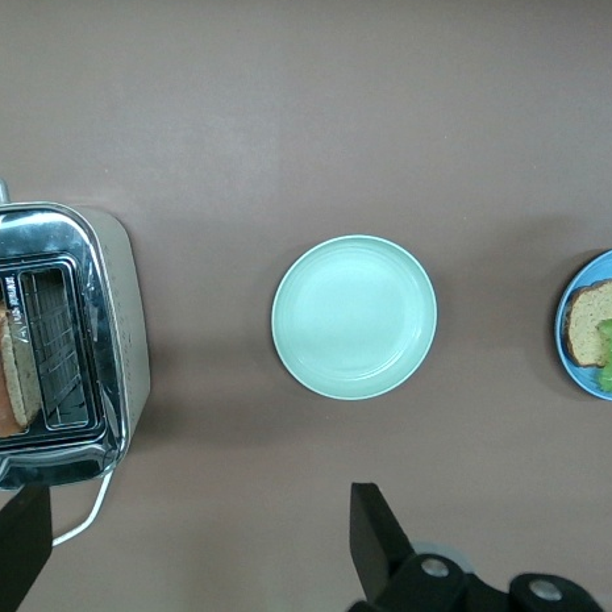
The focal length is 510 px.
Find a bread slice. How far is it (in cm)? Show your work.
Position in the image: (594, 303)
Edges: (583, 367), (601, 282)
Size in pixels = sqrt((601 - 583)^2 + (367 - 282)^2) = 87 px
True size ≈ 10.7 cm
Distance = focal length * true size / size in pixels = 510 * 10.7 / 87 = 62.7 cm
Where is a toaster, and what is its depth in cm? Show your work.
Position in the image: (53, 262)
Edges: (18, 202), (61, 483)
Size in pixels = sqrt((61 - 18)^2 + (483 - 202)^2) = 284 px
True size ≈ 24.6 cm
Distance = focal length * true size / size in pixels = 510 * 24.6 / 284 = 44.2 cm
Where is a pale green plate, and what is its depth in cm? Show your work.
Position in the image: (354, 312)
Edges: (273, 317), (436, 317)
Size in pixels = 436 - 273 = 163 px
True size ≈ 19.7 cm
Distance = focal length * true size / size in pixels = 510 * 19.7 / 163 = 61.6 cm
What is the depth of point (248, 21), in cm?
57.0
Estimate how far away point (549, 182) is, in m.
0.612
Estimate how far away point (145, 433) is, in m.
0.636
